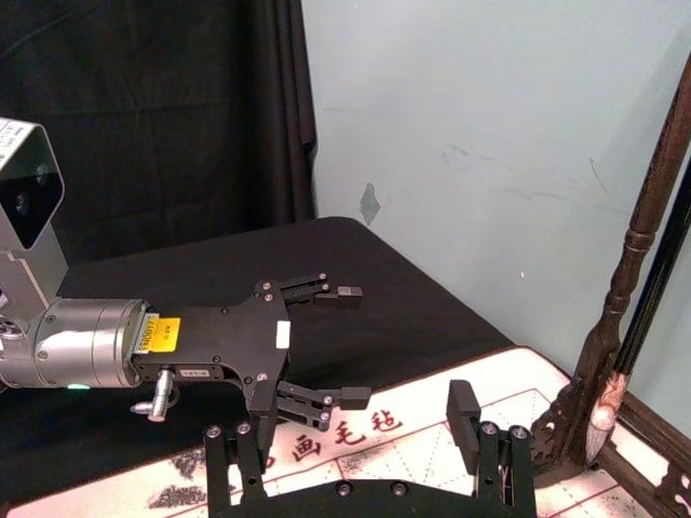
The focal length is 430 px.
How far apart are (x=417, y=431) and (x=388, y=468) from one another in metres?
0.044

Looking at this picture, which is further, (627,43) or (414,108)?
(414,108)

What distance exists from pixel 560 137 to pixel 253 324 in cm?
30.3

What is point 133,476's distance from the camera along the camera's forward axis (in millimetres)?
331

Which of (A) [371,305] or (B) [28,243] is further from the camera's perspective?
(A) [371,305]

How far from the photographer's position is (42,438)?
364mm

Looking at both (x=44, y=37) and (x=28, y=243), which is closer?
(x=28, y=243)

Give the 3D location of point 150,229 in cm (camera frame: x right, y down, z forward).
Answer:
(-37.4, -5.8, 82.6)

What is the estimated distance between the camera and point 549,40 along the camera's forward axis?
359 mm

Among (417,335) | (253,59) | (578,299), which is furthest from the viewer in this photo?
(253,59)

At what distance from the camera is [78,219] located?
755 millimetres

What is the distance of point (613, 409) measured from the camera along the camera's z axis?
0.240m

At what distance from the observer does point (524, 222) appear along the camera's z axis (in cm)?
42.3

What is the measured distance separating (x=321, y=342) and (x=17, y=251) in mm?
327

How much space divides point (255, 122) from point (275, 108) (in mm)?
60

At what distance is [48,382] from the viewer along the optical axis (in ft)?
0.842

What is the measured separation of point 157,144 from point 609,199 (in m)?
0.726

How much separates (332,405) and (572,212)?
26.9 centimetres

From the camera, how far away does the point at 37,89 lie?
2.158ft

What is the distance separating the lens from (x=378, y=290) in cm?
55.6

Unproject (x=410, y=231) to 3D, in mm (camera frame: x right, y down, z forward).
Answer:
(98, -40, 613)

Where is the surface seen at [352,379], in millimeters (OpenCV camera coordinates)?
(10, 119, 421)

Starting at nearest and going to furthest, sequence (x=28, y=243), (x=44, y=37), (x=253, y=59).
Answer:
(x=28, y=243) → (x=44, y=37) → (x=253, y=59)
